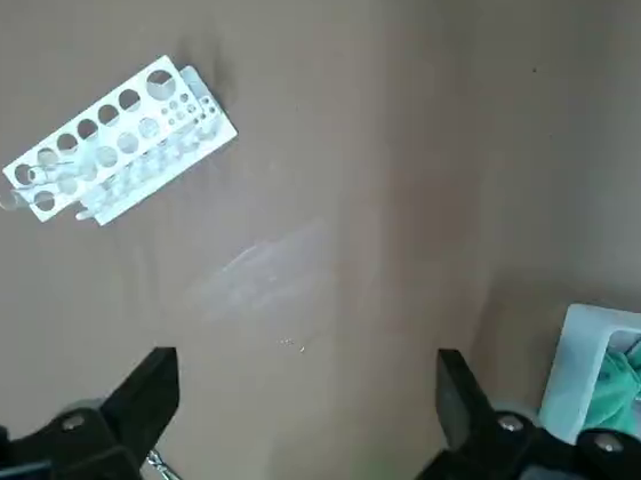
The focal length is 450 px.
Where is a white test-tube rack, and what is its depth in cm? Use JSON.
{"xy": [162, 120], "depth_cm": 46.0}
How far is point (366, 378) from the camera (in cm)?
62.9
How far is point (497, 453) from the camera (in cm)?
8.7
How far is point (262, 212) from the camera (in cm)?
58.1
